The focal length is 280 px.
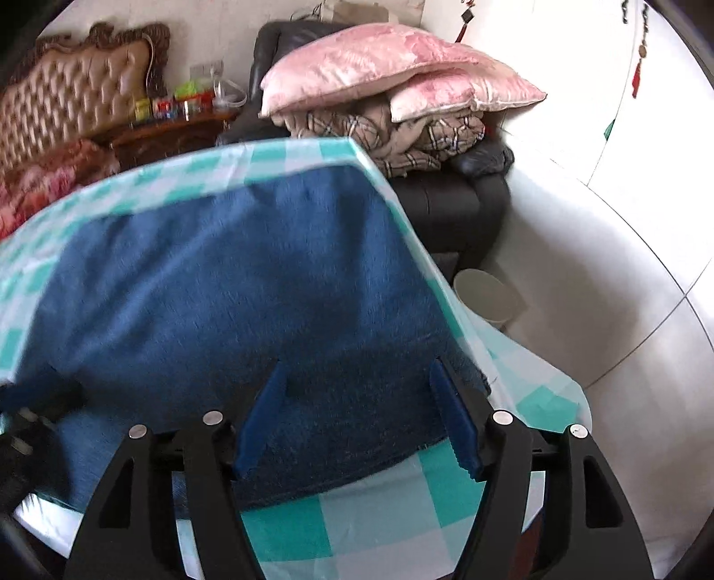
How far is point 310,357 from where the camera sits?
123 mm

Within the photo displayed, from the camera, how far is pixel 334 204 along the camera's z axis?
0.590ft

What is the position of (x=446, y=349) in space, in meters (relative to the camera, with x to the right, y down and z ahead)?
(0.042, 0.026, 0.127)

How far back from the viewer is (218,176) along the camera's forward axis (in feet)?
1.050

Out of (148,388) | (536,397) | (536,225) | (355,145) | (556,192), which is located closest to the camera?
(148,388)

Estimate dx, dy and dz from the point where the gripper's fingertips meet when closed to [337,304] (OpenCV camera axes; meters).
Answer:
(-0.012, -0.032, 0.013)

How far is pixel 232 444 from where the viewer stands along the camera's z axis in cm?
6.4

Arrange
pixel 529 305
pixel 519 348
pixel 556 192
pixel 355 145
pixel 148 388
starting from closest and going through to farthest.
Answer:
pixel 148 388 < pixel 519 348 < pixel 355 145 < pixel 556 192 < pixel 529 305

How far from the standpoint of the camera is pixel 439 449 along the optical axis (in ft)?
0.424

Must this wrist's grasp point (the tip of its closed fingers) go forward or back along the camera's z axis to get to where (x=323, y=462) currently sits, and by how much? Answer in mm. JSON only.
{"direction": "back", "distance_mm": 30}

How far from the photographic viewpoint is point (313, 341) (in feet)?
0.420

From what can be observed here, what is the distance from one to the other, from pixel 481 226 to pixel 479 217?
3.6 cm

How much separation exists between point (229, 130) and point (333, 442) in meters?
0.764

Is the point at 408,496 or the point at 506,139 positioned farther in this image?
the point at 506,139

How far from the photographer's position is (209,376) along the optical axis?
111 millimetres

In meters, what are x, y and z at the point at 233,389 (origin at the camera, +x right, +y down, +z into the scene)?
(-0.056, 0.041, 0.108)

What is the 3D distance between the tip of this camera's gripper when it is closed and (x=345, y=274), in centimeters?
5.5

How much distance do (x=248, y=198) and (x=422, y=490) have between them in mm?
219

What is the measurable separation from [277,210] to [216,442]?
0.153m

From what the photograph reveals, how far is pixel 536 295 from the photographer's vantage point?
755mm

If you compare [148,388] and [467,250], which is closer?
[148,388]

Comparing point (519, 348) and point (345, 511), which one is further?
point (519, 348)

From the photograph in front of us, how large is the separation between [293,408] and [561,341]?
86.0cm

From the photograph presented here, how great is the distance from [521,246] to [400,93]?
1.982 ft

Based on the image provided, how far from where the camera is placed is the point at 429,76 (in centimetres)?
53.2

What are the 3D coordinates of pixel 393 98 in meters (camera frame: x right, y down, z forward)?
(0.091, -0.522, 0.588)

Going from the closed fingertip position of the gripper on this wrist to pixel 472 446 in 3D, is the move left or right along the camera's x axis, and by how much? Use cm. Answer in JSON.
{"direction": "right", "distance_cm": 3.2}
